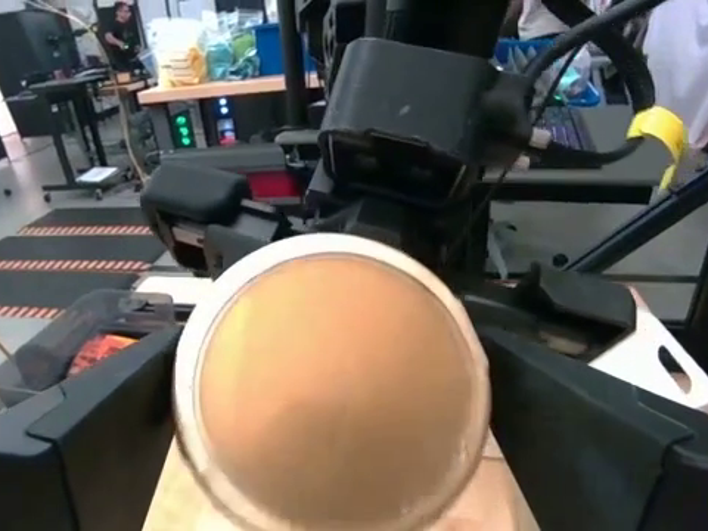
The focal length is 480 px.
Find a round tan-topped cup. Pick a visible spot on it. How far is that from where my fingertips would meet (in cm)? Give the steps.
Where the fingertips would meet: pixel (330, 353), depth ~ 11.0 cm
Round tan-topped cup: pixel (332, 366), depth ~ 8.9 cm
Forward = object depth - fingertip depth = 8.9 - 11.0 = -2.1 cm
Right of the fingertips ~ -0.1 cm
Down from the fingertips ~ -0.1 cm
Straight-line distance = sqrt(forward**2 + right**2 + down**2) = sqrt((-2.1)**2 + (-0.1)**2 + (-0.1)**2) = 2.1 cm
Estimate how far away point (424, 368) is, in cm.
9.0
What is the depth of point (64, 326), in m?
0.612
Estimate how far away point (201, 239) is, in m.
0.200
